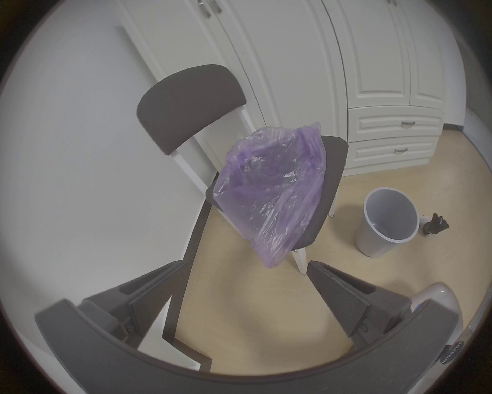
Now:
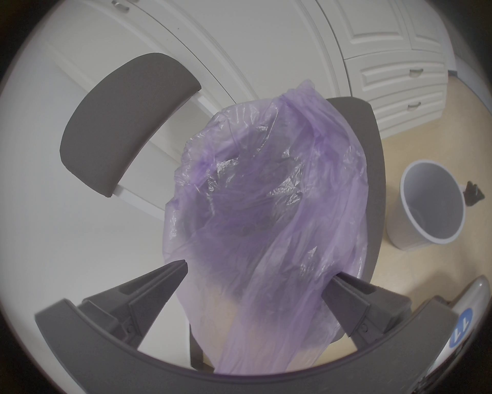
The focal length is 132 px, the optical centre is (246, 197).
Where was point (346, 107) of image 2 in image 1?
[332, 143]
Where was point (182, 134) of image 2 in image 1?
[216, 130]
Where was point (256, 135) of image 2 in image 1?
[279, 147]
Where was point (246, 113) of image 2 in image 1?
[276, 133]
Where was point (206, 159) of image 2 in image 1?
[245, 152]
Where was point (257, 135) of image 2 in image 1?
[280, 147]
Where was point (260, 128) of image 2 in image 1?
[282, 144]
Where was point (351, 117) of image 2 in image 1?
[332, 149]
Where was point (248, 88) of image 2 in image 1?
[276, 113]
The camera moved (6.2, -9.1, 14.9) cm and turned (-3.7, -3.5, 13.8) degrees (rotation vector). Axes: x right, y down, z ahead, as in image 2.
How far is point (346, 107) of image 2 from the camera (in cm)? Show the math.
Match in image 1: (332, 143)
Lens distortion: too large to triangulate
Depth: about 16.5 cm
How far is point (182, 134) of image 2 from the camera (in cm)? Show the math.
Match in image 1: (216, 130)
Lens distortion: too large to triangulate
Depth: about 48.6 cm
